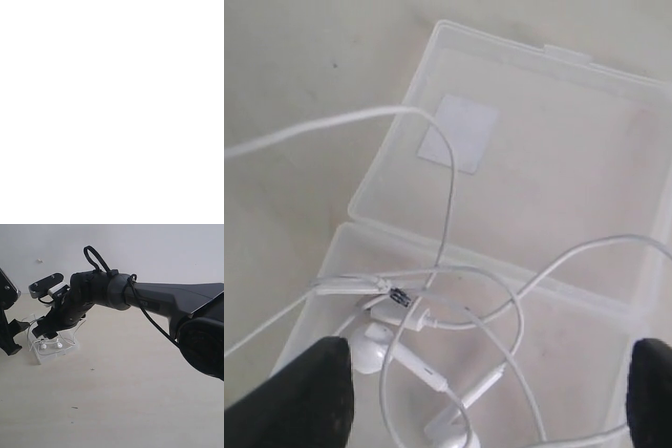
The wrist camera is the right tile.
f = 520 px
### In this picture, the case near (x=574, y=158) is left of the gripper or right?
Right.

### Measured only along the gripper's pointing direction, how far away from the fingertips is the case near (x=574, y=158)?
11 cm.

